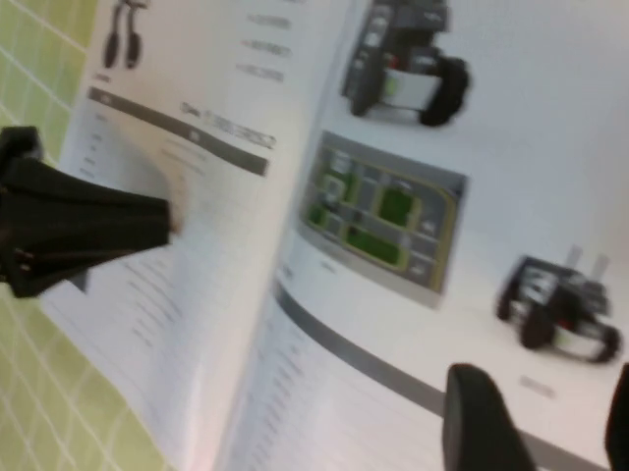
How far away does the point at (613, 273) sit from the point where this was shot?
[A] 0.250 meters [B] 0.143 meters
[B]
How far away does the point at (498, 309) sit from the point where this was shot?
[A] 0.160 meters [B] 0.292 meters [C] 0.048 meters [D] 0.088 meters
[A]
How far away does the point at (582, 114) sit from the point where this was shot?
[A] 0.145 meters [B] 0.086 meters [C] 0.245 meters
[A]
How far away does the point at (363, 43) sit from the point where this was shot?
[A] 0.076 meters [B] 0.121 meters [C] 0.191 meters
[C]
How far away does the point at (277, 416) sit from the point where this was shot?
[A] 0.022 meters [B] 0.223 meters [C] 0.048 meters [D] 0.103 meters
[B]
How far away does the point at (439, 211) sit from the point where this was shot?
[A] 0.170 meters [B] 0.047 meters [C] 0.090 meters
[A]
